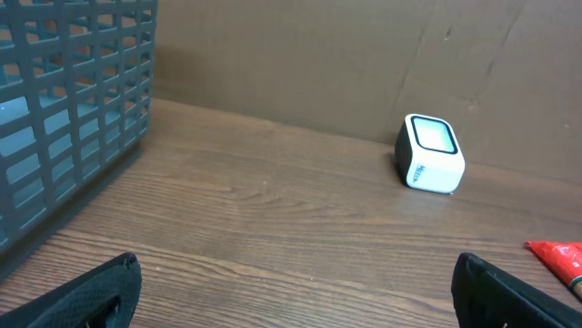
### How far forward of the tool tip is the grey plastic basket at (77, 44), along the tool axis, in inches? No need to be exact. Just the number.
7

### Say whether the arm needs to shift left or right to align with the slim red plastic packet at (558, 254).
right

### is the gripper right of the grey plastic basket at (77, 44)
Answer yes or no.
Yes.

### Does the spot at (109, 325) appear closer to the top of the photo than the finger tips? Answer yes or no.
No.

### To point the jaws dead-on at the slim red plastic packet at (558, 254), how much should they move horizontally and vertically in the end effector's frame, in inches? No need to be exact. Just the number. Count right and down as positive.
(13, 7)

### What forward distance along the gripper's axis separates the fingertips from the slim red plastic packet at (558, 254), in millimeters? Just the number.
209

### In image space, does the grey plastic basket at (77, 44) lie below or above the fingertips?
Above.

